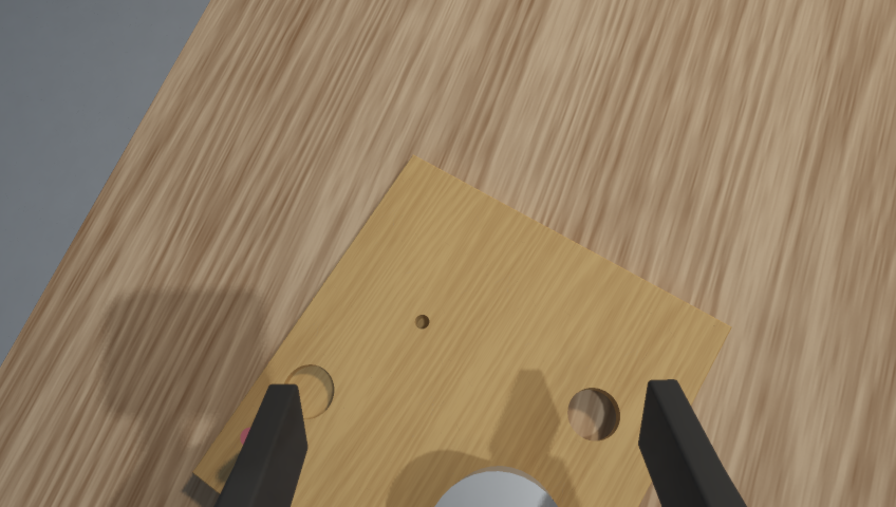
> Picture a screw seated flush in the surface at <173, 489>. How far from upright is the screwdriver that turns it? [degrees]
0°
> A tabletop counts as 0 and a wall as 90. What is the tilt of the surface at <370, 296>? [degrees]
0°
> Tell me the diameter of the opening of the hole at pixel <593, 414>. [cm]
1.8 cm
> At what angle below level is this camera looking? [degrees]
72°
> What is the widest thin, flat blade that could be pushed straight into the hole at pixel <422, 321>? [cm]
0.6 cm
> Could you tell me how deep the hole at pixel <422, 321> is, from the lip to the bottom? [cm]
0.6 cm
